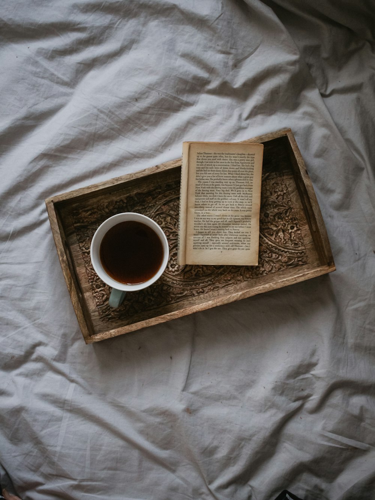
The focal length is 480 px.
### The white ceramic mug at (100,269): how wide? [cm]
10.2 cm

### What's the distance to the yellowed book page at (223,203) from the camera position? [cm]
67.6 cm

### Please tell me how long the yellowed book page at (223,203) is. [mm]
170 mm

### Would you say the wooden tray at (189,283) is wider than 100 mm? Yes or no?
Yes

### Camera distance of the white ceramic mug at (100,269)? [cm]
63.6 cm

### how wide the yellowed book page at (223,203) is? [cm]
10.2 cm

